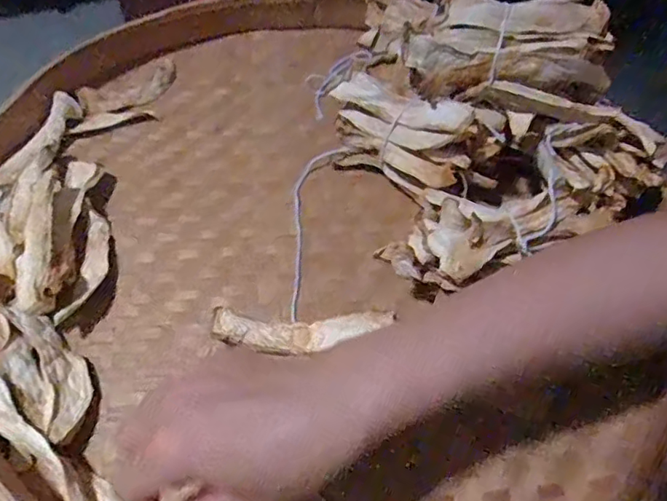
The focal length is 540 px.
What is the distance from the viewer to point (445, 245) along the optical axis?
13.95 inches

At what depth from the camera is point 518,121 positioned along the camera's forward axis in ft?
1.36

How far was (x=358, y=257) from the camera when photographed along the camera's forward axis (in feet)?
1.40

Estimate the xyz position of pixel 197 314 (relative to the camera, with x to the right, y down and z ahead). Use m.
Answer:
(-0.100, 0.047, 0.402)

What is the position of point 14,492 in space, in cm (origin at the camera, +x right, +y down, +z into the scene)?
(-18.3, 13.9, 31.3)

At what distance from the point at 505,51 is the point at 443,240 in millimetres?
148

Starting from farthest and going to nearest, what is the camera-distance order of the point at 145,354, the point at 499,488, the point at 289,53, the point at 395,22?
the point at 289,53 → the point at 395,22 → the point at 145,354 → the point at 499,488

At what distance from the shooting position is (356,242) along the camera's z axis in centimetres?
43.3

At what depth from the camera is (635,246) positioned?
0.30m

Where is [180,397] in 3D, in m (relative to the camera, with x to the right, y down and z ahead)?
(-0.069, 0.067, 0.247)

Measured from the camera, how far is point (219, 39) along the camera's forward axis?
58.3cm

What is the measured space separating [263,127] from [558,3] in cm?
26.4

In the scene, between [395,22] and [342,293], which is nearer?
[342,293]

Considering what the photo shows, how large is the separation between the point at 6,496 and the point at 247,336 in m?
0.16

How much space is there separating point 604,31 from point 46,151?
17.81 inches

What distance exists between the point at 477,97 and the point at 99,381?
0.34m

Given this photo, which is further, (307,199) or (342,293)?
(307,199)

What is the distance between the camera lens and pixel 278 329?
385 mm

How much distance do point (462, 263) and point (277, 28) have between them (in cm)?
36.4

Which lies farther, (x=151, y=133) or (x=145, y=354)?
(x=151, y=133)

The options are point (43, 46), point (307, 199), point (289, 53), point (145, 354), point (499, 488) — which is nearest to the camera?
point (499, 488)

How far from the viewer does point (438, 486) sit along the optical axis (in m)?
0.35

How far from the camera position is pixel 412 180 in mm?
433
